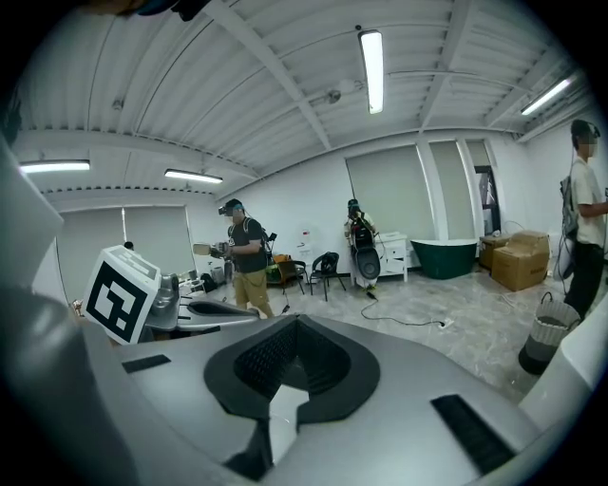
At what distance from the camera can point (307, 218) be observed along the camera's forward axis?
312.3cm

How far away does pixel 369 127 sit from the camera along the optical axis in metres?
2.149

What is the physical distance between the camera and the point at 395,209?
252.4 centimetres

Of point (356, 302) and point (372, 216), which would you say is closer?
point (356, 302)

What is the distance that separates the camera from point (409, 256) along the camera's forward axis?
235.2 cm

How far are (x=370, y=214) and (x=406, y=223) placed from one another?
2.400 feet

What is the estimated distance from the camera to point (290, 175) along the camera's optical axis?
10.244 feet

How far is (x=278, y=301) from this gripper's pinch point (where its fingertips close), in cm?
253.0

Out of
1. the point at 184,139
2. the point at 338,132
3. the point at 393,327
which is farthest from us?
the point at 338,132

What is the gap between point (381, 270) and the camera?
2264mm

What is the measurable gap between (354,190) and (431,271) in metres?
2.074

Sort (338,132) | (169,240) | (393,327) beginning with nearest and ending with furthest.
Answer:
(393,327) → (338,132) → (169,240)

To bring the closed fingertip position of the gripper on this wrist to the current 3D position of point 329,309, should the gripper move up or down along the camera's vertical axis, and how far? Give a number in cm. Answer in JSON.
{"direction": "down", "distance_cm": 88.3}

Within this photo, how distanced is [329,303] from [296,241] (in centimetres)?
163.0

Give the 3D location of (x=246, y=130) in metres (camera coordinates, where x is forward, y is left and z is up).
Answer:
(1.837, 0.886, 1.773)

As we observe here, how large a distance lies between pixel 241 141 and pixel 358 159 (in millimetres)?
2279

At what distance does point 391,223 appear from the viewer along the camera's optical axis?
2.590m

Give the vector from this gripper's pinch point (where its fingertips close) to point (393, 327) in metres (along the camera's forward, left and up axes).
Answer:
(1.130, -0.959, -0.838)

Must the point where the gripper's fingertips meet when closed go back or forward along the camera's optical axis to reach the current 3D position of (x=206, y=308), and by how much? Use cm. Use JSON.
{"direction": "forward", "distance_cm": 5.2}

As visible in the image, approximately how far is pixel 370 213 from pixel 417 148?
66.93 inches

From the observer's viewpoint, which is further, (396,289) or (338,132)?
(338,132)

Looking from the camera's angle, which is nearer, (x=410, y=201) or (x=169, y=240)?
(x=410, y=201)

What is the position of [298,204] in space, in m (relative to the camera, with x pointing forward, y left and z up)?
(3.153, 0.094, 0.865)

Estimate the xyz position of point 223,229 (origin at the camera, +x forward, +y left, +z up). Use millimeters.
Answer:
(4320, 2569, 453)

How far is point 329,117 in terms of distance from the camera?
185.1 centimetres

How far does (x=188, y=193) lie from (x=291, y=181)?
2.931 m

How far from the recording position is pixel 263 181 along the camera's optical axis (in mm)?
3397
